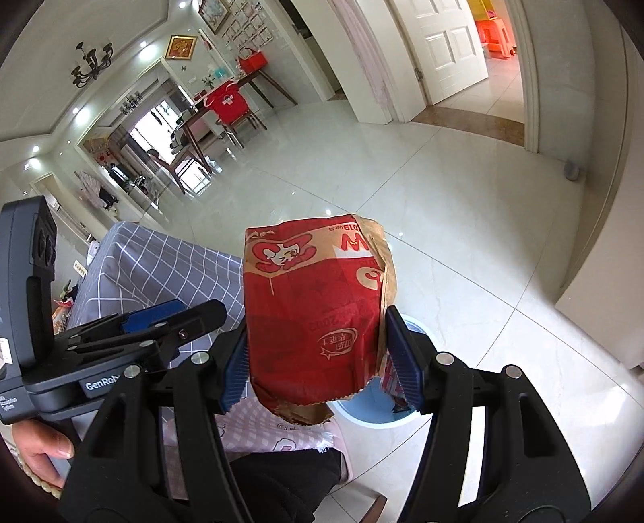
From the camera, how far is the surface at (371, 418)? In inches, please. A rough figure will do. Leave out the unit. Answer: 18
Need depth of the surface at (409, 68) from the camera. In inches, please. A rough figure will do. Leave out the unit. Answer: 47
For this image, determine the depth of the surface at (382, 305). In inches, please. A rough figure will do. Leave out the unit. Answer: 4
